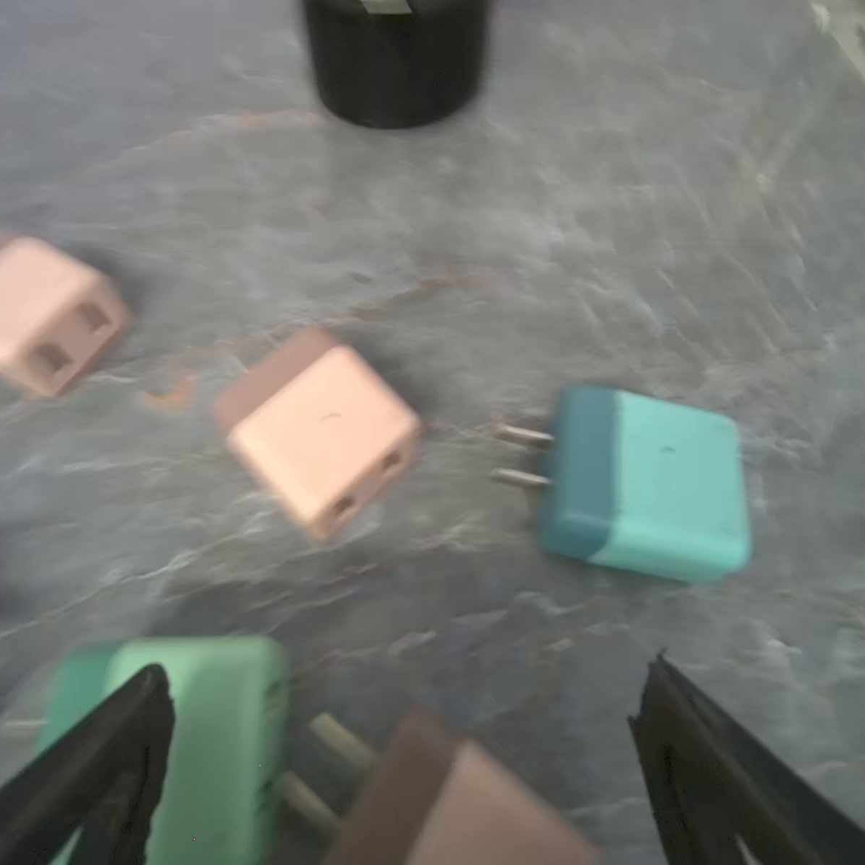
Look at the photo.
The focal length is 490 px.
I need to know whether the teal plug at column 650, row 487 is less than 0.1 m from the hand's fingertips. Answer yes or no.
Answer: yes
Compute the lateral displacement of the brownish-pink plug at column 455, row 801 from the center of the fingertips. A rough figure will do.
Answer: right: 1 cm
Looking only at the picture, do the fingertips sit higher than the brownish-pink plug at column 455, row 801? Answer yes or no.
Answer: yes
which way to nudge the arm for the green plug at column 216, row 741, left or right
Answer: left
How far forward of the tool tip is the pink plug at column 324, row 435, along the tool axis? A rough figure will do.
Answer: 6 cm
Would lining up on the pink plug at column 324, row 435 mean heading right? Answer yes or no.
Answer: no
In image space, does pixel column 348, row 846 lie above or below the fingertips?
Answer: below
